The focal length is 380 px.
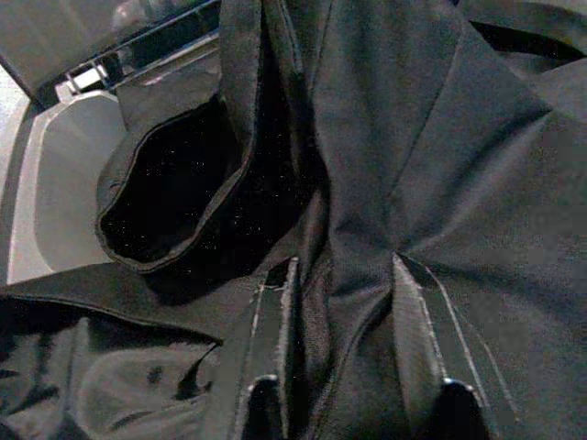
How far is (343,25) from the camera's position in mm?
102

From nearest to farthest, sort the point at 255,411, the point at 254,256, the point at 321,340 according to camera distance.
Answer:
1. the point at 255,411
2. the point at 321,340
3. the point at 254,256

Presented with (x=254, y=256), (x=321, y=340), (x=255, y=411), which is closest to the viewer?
(x=255, y=411)

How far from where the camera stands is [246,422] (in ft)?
0.20

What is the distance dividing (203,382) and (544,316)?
0.313 feet

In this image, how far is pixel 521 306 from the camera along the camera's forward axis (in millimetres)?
98

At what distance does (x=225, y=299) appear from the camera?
0.12 m

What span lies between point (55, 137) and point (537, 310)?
326 millimetres

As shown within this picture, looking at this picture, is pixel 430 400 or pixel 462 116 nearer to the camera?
pixel 430 400

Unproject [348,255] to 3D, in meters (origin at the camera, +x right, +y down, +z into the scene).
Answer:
(0.014, 0.010, 0.101)

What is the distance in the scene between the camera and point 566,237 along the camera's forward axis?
0.10 m

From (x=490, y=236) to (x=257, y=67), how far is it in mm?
82

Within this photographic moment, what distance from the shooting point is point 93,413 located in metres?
0.11

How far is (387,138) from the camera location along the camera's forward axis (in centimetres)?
11.2

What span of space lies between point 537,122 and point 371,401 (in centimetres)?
10.1

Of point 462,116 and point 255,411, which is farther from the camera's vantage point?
point 462,116

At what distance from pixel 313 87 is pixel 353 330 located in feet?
0.21

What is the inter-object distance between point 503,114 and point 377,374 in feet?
0.30

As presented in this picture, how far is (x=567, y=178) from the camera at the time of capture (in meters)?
0.11

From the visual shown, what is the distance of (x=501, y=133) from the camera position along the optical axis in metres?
0.12

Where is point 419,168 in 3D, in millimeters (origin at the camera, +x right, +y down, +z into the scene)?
(39, -16, 117)

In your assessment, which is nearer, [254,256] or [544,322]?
[544,322]

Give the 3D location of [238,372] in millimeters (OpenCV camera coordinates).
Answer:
(-11, 28, 67)
